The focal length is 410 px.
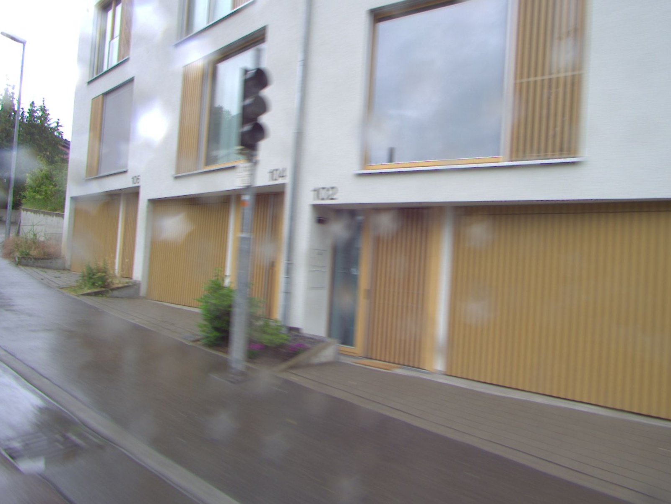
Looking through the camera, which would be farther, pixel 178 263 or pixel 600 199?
pixel 178 263

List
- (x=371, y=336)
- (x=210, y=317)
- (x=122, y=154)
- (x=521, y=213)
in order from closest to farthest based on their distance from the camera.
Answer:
(x=521, y=213) → (x=371, y=336) → (x=210, y=317) → (x=122, y=154)

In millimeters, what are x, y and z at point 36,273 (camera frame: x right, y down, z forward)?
(-8103, 568, 11841)

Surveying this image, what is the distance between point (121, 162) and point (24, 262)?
4612mm

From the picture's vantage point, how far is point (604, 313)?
455 cm

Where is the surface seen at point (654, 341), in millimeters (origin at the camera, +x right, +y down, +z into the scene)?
(3450, 928, 4223)

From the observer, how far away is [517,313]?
16.7 feet

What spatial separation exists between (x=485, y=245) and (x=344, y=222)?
2.23 meters

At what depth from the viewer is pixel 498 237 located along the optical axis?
5299 mm

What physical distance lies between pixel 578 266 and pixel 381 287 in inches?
107

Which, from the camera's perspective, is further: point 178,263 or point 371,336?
point 178,263

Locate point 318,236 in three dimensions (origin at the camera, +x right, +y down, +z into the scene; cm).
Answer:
(-24, -22, 633)

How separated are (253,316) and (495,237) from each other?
131 inches

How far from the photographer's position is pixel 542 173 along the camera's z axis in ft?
15.7

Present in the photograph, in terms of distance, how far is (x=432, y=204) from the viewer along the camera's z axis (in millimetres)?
5439

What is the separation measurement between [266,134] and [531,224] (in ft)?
11.0

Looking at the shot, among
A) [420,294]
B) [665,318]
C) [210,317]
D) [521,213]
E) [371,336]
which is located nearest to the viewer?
[665,318]

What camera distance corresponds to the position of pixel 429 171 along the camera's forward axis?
5428 mm

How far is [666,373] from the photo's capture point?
4141 mm

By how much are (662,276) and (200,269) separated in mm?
7929

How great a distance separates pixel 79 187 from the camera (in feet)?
43.6

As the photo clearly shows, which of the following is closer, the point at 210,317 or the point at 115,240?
the point at 210,317

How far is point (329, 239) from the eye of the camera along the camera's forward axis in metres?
6.30
